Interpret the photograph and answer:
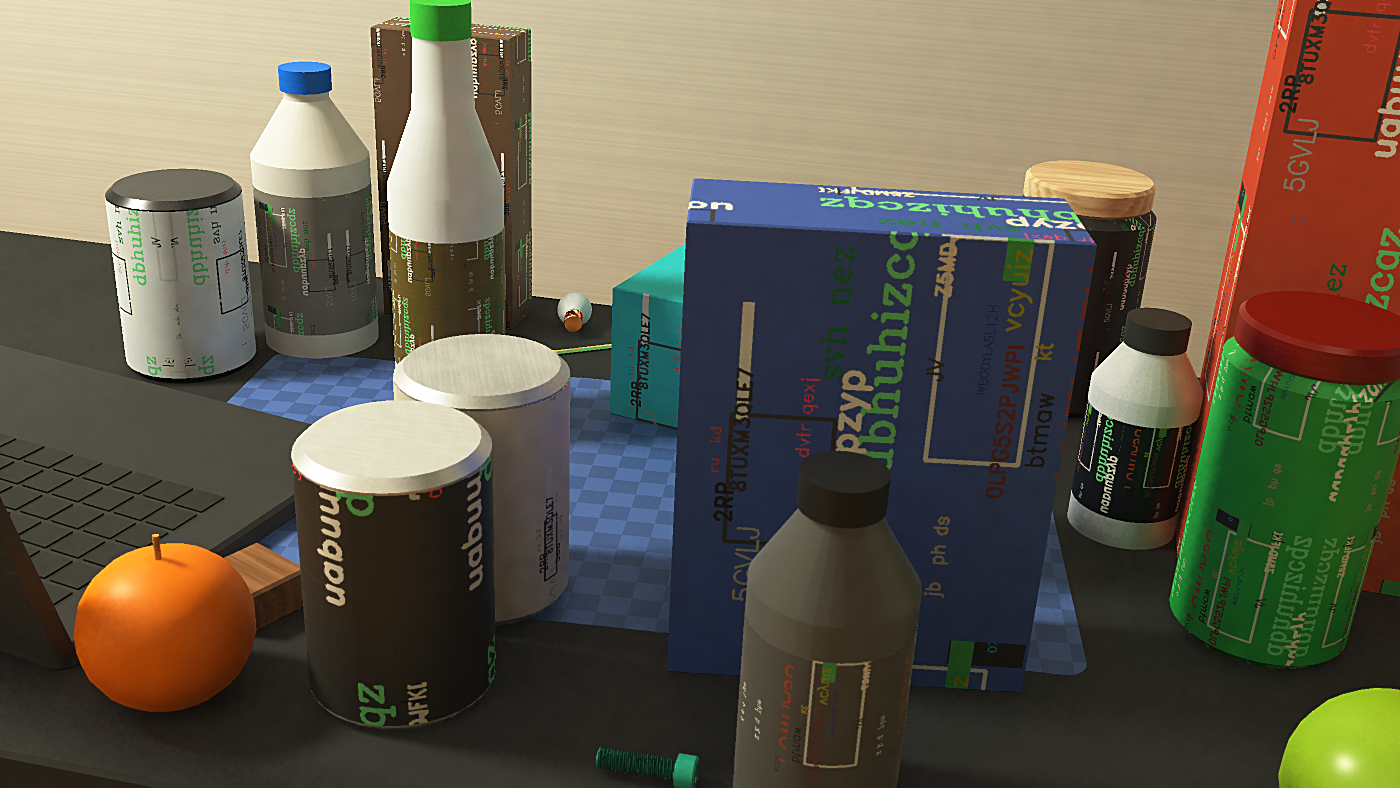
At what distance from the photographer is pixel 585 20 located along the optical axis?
1113 mm

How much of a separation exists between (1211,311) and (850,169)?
0.982ft

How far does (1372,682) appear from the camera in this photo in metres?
0.609

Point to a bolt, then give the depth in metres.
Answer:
(652, 766), 0.525 metres

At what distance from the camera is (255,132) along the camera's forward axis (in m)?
1.213

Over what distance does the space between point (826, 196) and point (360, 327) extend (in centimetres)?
42.2

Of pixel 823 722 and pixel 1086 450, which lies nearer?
pixel 823 722

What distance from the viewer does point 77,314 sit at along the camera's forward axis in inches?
36.15

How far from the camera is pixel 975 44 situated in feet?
3.469

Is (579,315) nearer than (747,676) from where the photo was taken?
No

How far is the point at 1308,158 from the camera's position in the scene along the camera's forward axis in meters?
0.608

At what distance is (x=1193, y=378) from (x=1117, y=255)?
13.4 centimetres

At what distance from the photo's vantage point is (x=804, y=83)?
3.596 ft

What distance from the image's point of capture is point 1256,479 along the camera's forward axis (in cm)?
58.3

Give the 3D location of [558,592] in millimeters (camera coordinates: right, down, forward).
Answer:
(-63, 88, 630)

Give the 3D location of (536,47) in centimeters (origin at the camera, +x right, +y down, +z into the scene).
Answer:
(-13.0, -27.5, 113.0)

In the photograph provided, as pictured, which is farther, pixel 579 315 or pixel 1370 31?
pixel 579 315

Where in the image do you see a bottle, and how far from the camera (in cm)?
(828,637), 46.0 cm

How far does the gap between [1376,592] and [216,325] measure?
63.2 centimetres
